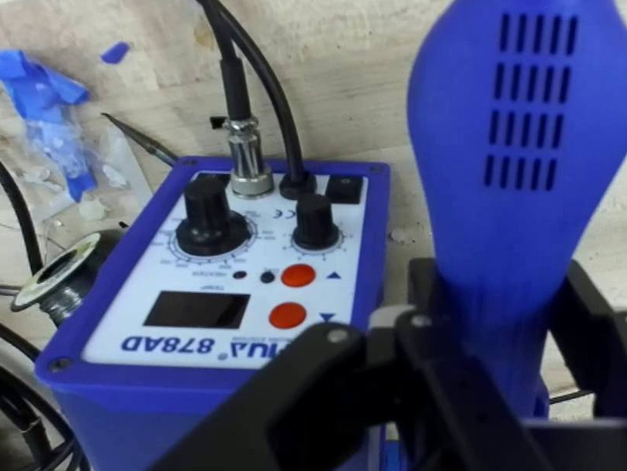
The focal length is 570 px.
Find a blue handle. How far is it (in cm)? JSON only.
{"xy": [525, 93], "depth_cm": 12.2}
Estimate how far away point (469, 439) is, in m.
0.083
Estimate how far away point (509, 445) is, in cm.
8.1
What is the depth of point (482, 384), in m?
0.097
